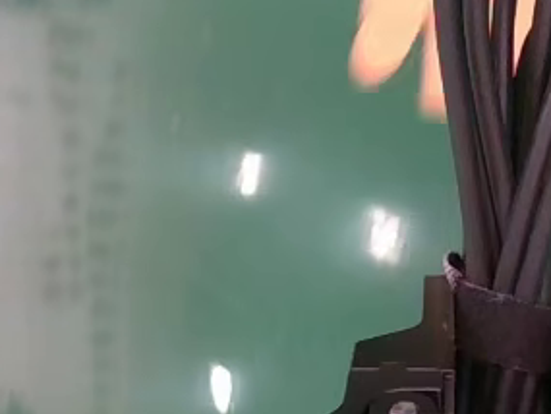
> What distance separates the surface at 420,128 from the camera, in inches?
22.0 inches
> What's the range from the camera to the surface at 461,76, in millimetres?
147 millimetres
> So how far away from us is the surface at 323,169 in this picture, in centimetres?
67.2 centimetres
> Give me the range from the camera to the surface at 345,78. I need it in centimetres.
64.2 centimetres
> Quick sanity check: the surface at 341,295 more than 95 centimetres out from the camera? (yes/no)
no
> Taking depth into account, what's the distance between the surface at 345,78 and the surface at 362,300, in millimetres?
166 millimetres
